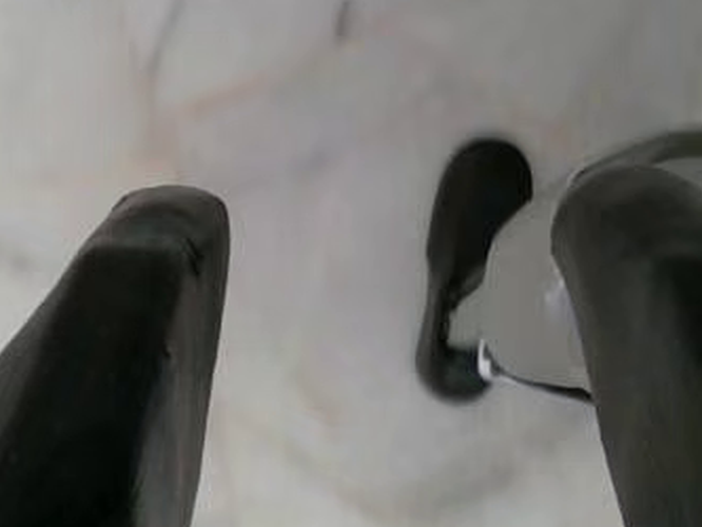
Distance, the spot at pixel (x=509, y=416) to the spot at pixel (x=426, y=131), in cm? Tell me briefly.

roughly 21.7 cm

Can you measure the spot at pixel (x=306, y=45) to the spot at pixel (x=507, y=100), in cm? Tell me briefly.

Around 15.3 cm.

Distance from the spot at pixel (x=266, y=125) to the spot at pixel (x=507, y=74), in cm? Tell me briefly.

~18.1 cm

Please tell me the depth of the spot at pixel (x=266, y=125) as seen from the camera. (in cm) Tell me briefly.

It's roughly 62.7 cm from the lens.

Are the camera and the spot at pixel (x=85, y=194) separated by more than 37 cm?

yes

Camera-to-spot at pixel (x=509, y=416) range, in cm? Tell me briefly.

65.0 cm from the camera.

